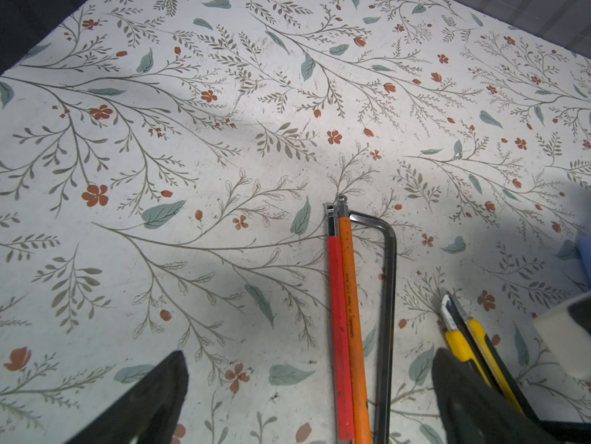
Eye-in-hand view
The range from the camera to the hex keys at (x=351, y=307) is 18.3 centimeters.
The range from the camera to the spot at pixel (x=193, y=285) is 18.6 centimeters.
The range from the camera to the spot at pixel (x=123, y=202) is 20.2 centimeters.
